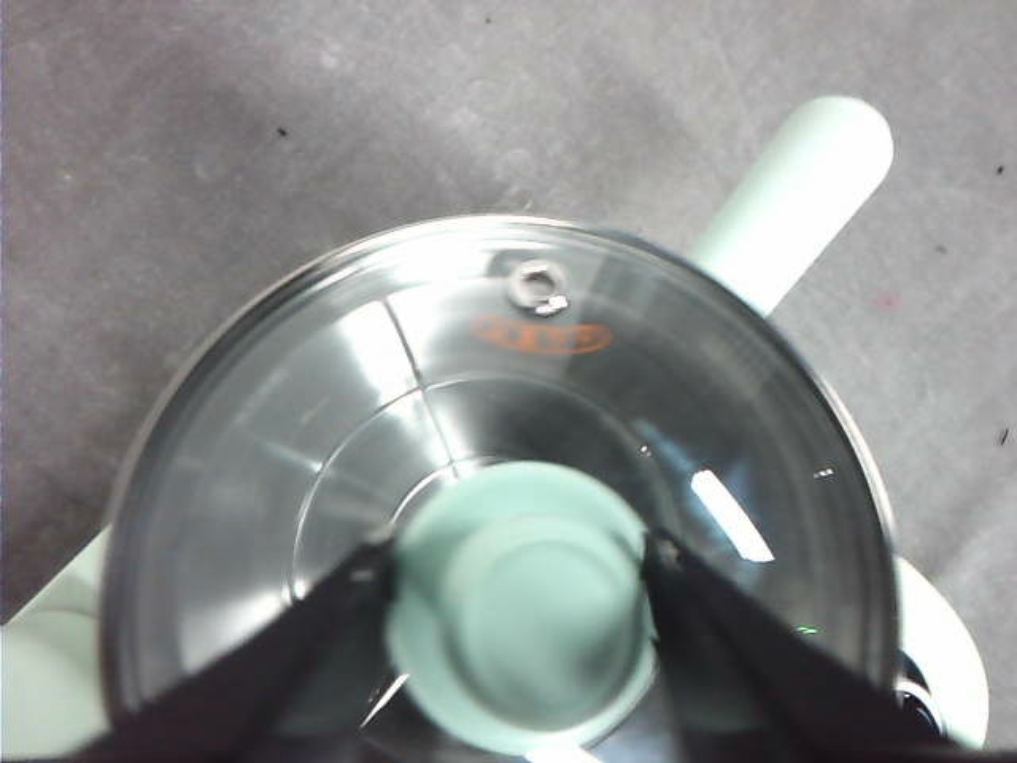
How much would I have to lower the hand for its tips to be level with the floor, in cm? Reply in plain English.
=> To bring its tips level with the floor, the hand must descend 16.6 cm.
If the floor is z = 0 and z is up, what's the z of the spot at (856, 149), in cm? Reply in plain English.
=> The spot at (856, 149) is 12.0 cm above the floor.
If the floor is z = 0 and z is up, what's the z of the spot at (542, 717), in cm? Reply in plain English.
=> Relative to the floor, the height of the spot at (542, 717) is 17.8 cm.
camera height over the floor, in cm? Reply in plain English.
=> The lens's height over the floor is 29.2 cm.
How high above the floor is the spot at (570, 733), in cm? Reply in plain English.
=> Relative to the floor, the height of the spot at (570, 733) is 17.3 cm.
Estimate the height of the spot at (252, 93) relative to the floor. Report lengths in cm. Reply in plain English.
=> Relative to the floor, the height of the spot at (252, 93) is 0.0 cm.
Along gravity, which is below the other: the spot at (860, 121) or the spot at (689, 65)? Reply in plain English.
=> The one that's lower is the spot at (689, 65).
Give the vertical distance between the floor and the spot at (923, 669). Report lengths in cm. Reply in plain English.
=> The spot at (923, 669) is 6.7 cm above the floor.
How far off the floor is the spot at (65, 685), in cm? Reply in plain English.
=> Measured up from the floor, the spot at (65, 685) is at 8.7 cm.
